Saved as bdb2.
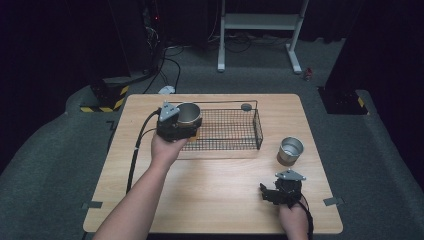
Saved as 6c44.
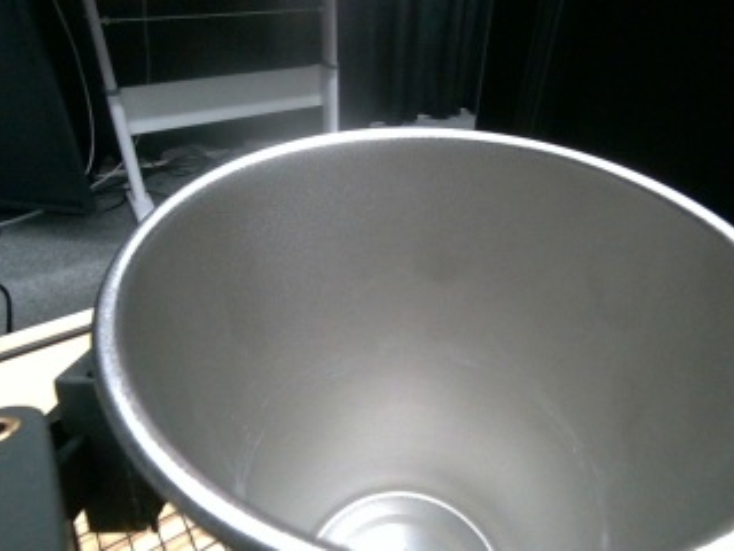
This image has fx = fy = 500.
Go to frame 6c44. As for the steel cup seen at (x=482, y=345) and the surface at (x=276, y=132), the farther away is the surface at (x=276, y=132).
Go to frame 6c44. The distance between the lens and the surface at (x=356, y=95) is 226.9 cm.
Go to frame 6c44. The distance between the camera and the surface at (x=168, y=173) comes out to 187.6 cm.
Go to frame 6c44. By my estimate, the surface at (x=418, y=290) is 11.6 cm from the camera.
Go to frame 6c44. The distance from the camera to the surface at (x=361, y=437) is 13.2 cm.
